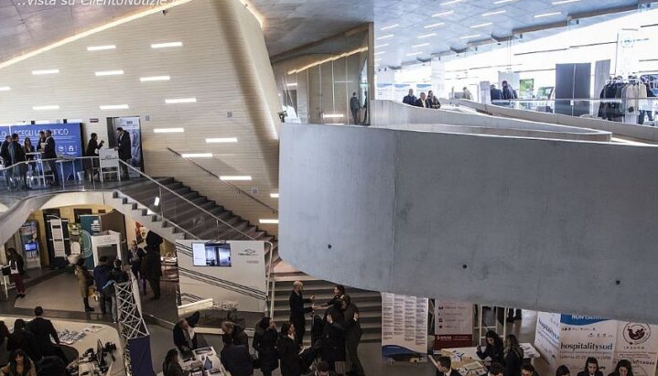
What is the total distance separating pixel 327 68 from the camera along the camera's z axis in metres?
28.0

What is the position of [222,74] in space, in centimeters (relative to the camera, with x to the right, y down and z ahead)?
(-344, -369, 1675)

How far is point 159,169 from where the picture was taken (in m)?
17.9

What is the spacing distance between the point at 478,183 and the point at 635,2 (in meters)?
20.6

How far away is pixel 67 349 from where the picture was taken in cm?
1146

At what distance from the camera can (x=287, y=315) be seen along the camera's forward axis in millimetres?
13397

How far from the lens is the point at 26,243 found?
61.5 ft

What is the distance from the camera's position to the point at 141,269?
1502cm

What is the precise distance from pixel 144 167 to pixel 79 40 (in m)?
4.59

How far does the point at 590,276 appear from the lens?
198 inches

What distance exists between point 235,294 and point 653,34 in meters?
19.5

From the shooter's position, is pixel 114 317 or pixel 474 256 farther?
pixel 114 317

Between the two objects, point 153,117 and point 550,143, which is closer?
point 550,143

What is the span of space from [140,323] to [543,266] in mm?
6568

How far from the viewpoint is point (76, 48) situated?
55.9 feet

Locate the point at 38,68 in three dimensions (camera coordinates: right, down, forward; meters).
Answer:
(-9.62, -3.99, 17.33)

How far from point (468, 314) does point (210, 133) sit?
1040 centimetres

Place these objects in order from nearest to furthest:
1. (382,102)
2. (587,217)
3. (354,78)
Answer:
(587,217), (382,102), (354,78)

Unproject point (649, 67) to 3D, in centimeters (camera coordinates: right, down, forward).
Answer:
(1321, -498, 2064)

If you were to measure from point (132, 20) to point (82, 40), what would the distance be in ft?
6.08

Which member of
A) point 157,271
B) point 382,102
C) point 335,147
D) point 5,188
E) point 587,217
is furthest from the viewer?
point 382,102

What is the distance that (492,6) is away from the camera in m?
20.4

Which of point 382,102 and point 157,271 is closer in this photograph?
point 157,271
